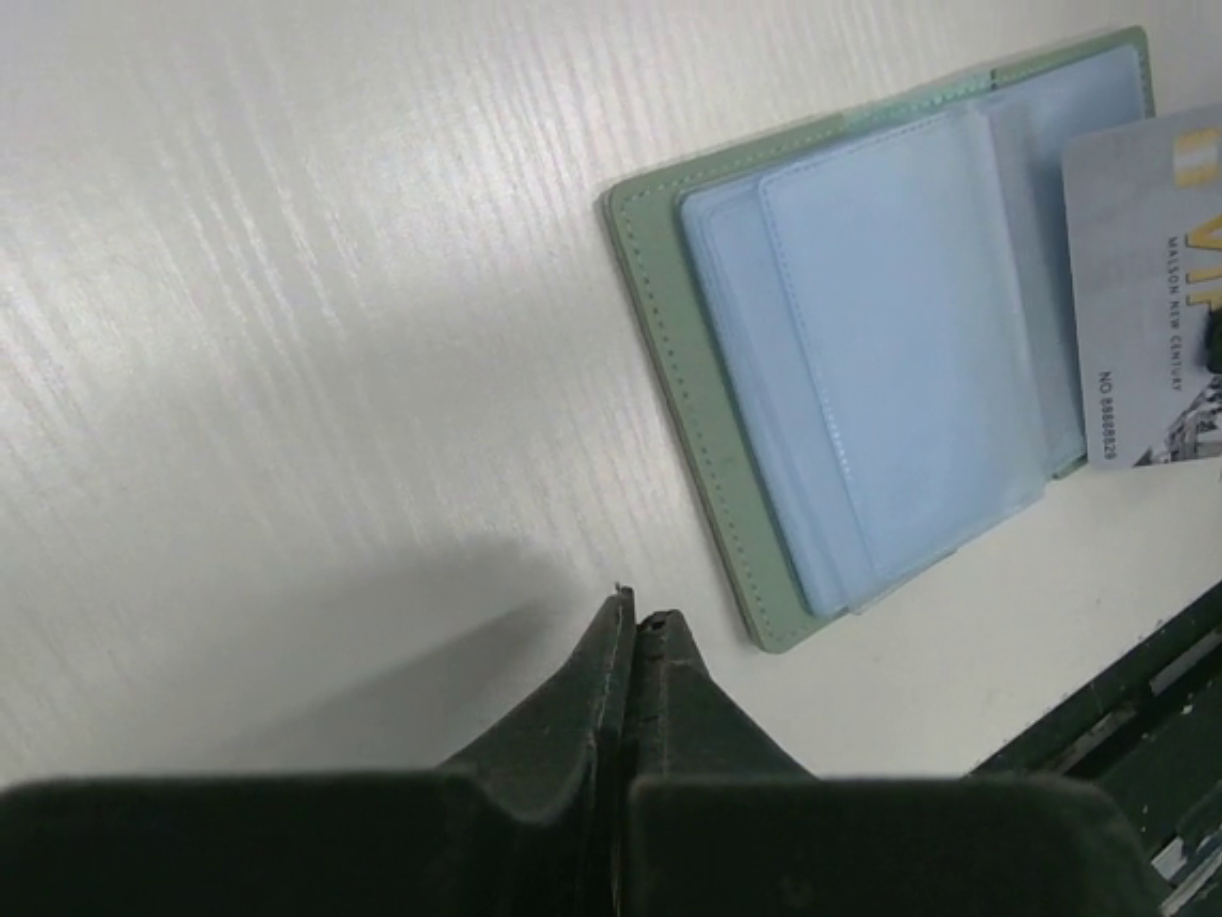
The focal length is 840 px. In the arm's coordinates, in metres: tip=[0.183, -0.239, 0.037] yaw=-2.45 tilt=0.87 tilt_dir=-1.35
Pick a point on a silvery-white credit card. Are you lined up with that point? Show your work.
Silvery-white credit card: pixel (1188, 204)
Where the gripper would land if lowered straight down: (600, 602)
Offset right in the picture ≈ 0.134 m
Offset up in the picture ≈ 0.086 m
Picture right, in the arm's axes = (cos(yaw), sin(yaw)) = (cos(-2.45), sin(-2.45)) = (-0.770, -0.638)
Picture up, in the arm's axes = (-sin(yaw), cos(yaw)) = (0.638, -0.770)
Move = offset right · picture right + offset up · picture up = 0.134 · (-0.770, -0.638) + 0.086 · (0.638, -0.770) = (-0.048, -0.152) m
Target = tip + move = (0.183, -0.239) + (-0.048, -0.152) = (0.135, -0.391) m
Length of the move = √((-0.048)² + (-0.152)²) = 0.159 m
Lined up (within 0.02 m)? 0.159 ≥ 0.02, so no
